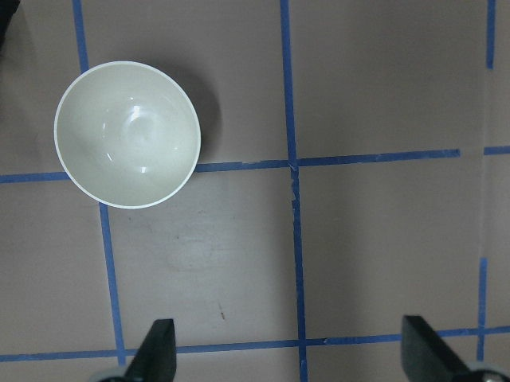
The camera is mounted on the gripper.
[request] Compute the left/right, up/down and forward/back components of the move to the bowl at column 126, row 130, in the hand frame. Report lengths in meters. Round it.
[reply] 0.17 m to the left, 0.10 m up, 0.30 m forward.
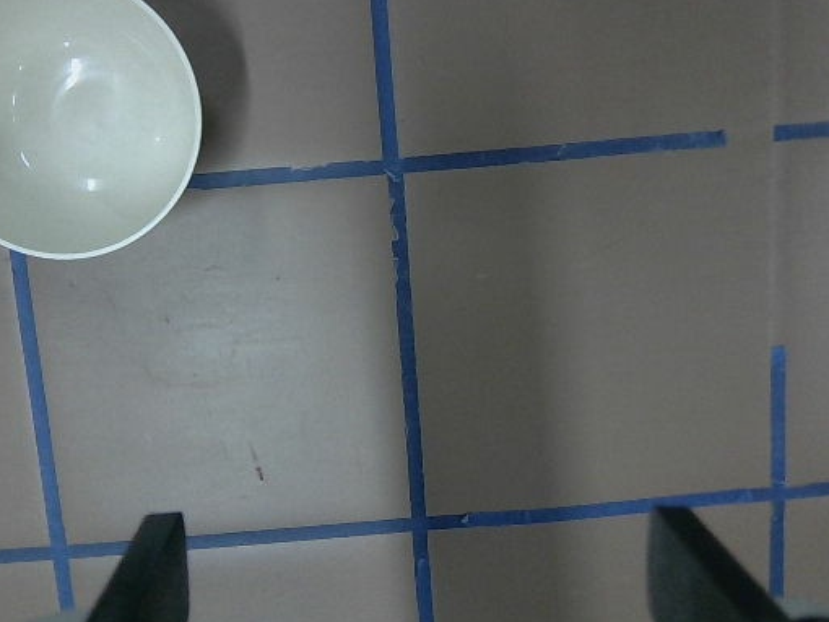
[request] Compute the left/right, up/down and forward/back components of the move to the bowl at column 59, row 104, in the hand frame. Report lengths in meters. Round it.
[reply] 0.19 m to the left, 0.11 m up, 0.31 m forward.
